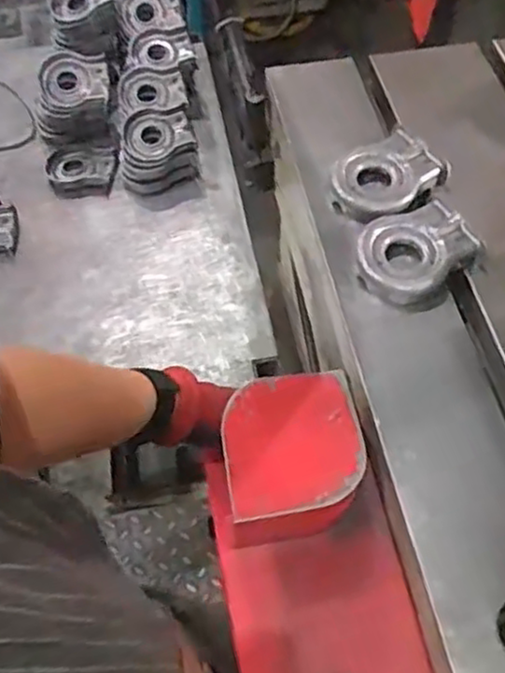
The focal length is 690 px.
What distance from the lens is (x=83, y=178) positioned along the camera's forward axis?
128.9 centimetres

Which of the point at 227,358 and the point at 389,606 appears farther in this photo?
the point at 227,358

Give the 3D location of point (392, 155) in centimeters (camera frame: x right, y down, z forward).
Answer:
(15.5, -20.1, 75.6)

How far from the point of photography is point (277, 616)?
599 millimetres

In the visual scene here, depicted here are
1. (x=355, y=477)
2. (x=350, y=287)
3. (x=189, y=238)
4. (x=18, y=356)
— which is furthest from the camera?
(x=189, y=238)

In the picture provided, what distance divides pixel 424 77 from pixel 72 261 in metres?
0.639

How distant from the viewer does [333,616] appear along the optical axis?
0.595 m

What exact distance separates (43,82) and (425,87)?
2.309 ft

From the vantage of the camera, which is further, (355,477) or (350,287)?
(350,287)

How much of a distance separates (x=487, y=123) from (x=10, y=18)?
82.10 inches

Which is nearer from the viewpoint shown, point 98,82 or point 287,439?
point 287,439

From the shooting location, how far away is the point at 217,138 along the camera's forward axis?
1.383 m

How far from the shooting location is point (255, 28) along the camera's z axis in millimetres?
2654

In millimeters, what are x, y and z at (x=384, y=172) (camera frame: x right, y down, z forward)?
(151, -189, 785)

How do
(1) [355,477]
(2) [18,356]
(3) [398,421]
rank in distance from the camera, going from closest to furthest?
(2) [18,356], (1) [355,477], (3) [398,421]

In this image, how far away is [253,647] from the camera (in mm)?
593

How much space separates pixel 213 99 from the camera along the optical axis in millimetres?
1425

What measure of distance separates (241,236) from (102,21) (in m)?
0.534

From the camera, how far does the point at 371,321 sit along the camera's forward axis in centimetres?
70.2

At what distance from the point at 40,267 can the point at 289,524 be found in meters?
0.741

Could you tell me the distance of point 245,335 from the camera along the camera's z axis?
3.565 feet

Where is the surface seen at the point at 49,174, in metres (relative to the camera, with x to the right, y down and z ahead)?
(-0.373, -0.300, 1.279)

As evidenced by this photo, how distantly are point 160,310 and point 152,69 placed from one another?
0.530m
